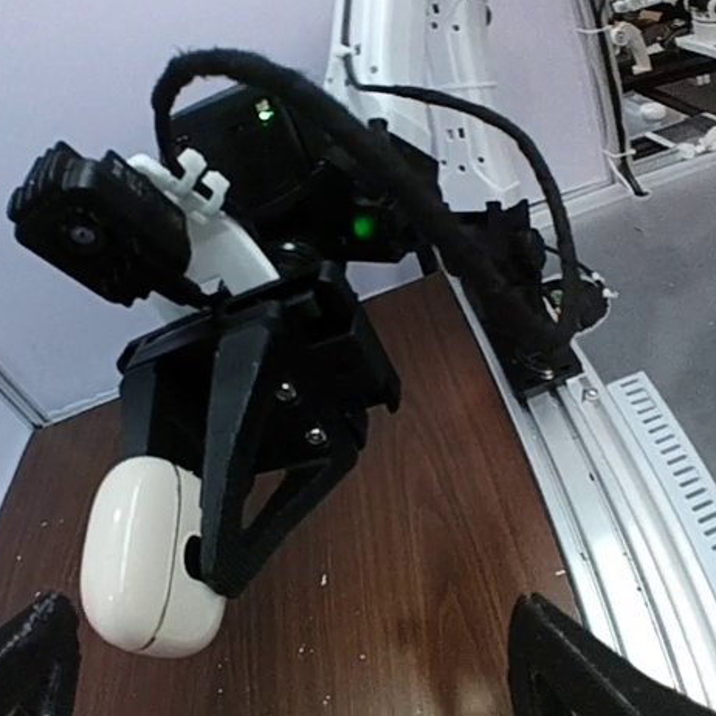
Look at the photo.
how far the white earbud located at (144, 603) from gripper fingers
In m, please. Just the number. 0.043
